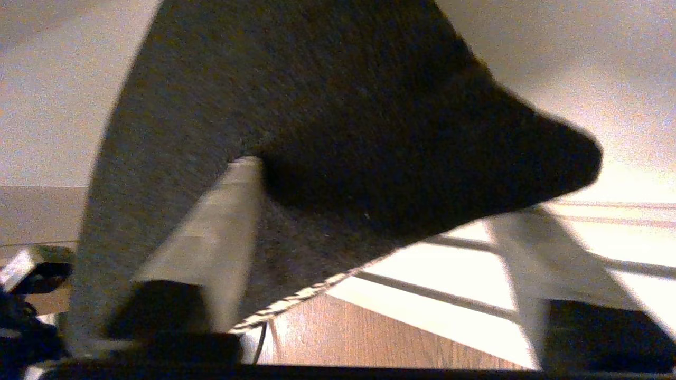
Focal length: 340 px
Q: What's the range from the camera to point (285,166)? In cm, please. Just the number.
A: 14.4
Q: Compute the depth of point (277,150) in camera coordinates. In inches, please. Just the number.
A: 5.7
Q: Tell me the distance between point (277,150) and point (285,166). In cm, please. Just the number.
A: 0.8
